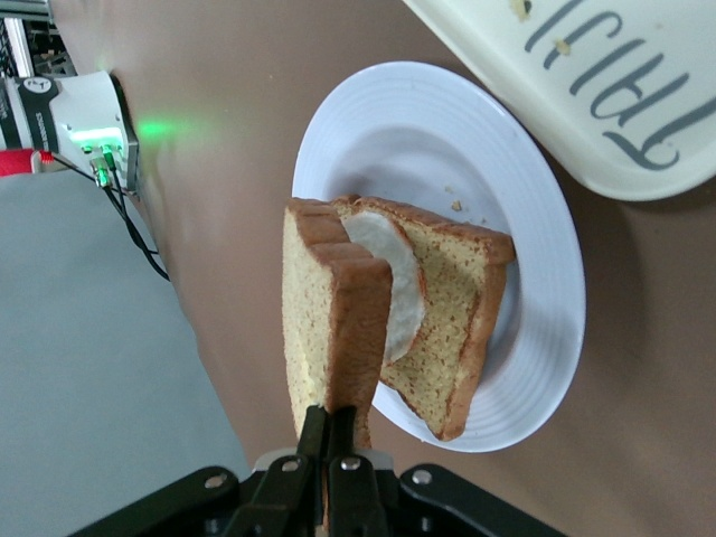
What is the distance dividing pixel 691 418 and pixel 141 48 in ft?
2.533

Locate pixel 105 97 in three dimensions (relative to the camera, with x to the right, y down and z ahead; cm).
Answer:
(-49.5, -33.5, 83.3)

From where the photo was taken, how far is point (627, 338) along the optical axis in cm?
19.2

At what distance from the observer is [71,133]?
32.30 inches

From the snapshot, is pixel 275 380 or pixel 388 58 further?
pixel 275 380

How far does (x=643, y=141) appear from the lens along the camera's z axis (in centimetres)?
16.6

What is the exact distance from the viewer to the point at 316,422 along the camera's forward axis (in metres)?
0.144

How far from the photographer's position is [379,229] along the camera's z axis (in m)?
0.236

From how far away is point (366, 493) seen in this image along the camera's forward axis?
100 millimetres

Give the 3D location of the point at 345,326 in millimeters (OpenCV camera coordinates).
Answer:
(-5, 19, 146)

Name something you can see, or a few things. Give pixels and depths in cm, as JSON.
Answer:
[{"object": "egg-bearing slice", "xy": [453, 319], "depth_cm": 21.5}]

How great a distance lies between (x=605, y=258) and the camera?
0.627 ft

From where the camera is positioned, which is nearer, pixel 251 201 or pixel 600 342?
pixel 600 342

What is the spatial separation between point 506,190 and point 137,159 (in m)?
0.870

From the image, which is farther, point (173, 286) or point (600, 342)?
point (173, 286)

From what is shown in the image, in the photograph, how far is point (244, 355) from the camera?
0.614m

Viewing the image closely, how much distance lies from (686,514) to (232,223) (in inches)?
18.83

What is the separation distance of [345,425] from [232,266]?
453mm
